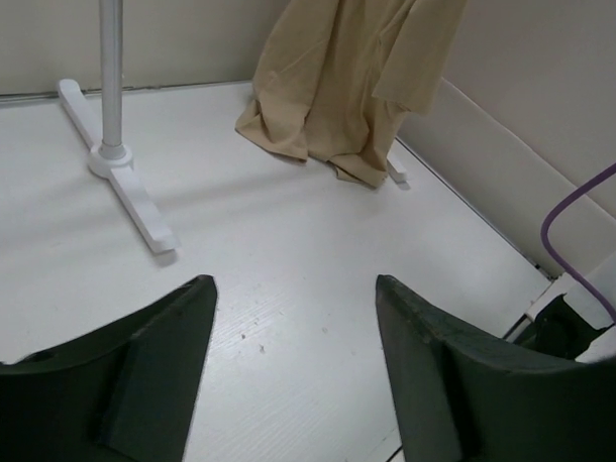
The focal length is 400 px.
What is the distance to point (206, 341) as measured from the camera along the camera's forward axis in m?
0.137

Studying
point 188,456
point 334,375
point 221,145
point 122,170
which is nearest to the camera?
point 188,456

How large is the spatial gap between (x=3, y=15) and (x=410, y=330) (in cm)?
70.8

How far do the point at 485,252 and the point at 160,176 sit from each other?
1.916 feet

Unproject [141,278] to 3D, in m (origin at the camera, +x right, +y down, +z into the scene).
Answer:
(-0.202, 0.058, 0.478)

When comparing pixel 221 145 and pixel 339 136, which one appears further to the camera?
pixel 339 136

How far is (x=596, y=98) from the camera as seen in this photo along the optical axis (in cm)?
65.7

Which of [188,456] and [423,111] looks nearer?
[188,456]

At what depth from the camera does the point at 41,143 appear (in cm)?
56.3

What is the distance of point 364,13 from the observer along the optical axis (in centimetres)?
68.5

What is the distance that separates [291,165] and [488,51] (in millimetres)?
444

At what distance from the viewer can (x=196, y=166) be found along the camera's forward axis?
63.4 centimetres

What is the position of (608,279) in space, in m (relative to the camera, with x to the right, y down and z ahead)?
(0.341, 0.056, 0.442)

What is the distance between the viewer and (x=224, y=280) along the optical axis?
0.515m

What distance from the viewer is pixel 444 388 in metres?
0.075

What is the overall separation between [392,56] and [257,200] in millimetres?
297

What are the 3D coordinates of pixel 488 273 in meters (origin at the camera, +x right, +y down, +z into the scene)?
(0.320, 0.076, 0.696)

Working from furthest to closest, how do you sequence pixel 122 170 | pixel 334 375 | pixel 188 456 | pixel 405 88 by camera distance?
pixel 405 88, pixel 122 170, pixel 334 375, pixel 188 456

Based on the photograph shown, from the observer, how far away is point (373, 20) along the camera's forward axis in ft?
2.184

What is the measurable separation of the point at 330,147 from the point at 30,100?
49.7 cm

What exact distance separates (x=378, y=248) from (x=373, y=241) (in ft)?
0.050

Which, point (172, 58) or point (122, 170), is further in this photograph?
point (172, 58)

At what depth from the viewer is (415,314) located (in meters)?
0.100
